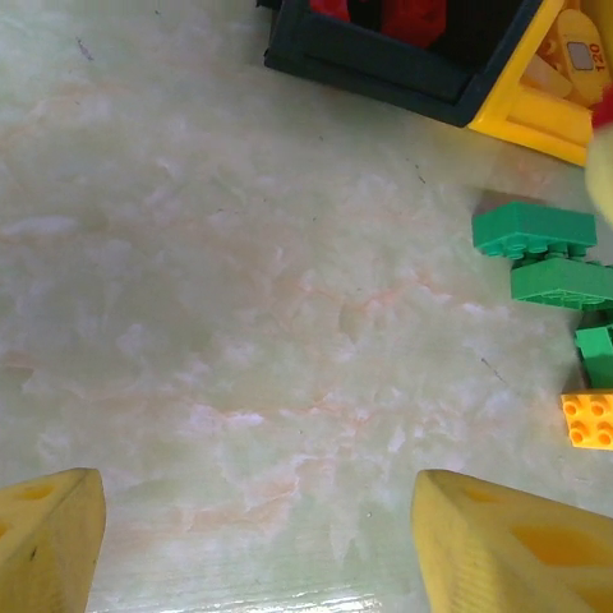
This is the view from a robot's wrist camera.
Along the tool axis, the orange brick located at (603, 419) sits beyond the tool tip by 6 inches.
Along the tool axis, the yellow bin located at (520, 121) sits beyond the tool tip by 9 inches.
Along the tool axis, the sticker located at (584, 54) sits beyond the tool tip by 11 inches.
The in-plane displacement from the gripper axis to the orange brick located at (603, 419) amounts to 8 inches right and 5 inches down.
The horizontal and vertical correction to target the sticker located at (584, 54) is 8 inches right and 2 inches up.
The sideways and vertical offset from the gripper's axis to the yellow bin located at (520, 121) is 6 inches right and 1 inch up.
